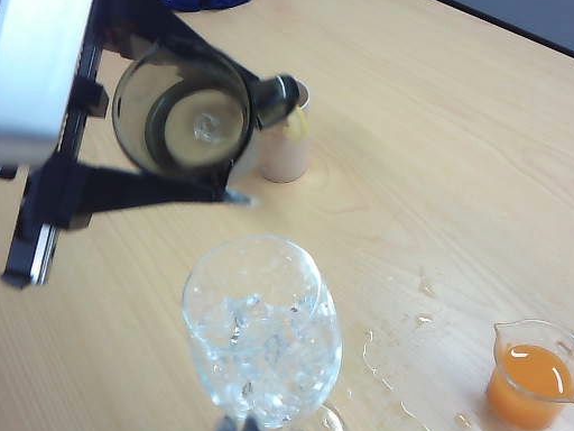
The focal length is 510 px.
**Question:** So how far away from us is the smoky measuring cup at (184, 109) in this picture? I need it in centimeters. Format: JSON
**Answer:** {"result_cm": 22.7}

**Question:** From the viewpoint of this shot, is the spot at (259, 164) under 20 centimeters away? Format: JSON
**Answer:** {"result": false}

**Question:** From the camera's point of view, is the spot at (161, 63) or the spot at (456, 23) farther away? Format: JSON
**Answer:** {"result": "spot at (456, 23)"}

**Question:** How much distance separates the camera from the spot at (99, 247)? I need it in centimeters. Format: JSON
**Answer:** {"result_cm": 53.6}

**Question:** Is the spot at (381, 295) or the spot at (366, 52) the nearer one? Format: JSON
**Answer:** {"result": "spot at (381, 295)"}

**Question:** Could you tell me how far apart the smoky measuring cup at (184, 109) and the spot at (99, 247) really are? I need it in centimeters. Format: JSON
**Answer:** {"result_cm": 35.4}

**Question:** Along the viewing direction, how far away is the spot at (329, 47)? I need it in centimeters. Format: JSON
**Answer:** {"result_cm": 76.2}

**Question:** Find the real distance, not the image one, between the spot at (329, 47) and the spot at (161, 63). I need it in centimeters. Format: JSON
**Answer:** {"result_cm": 58.3}

